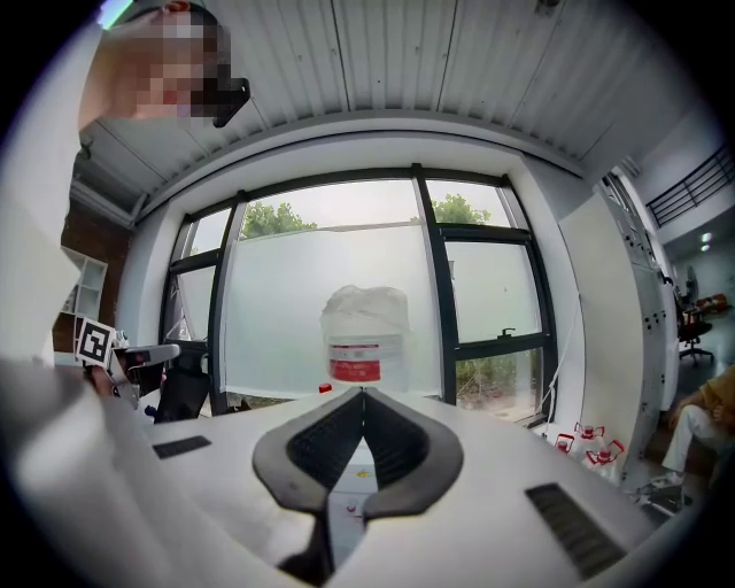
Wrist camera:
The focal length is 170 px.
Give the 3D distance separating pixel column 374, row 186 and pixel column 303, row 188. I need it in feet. 2.1
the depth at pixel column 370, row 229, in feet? 4.0
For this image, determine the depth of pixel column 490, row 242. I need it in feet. 3.7
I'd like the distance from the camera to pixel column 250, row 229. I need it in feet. 4.3
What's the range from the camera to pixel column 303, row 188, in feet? 4.4
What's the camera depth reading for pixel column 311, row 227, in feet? 4.1
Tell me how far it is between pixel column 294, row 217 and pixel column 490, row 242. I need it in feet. 5.1
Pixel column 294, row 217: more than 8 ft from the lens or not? No.
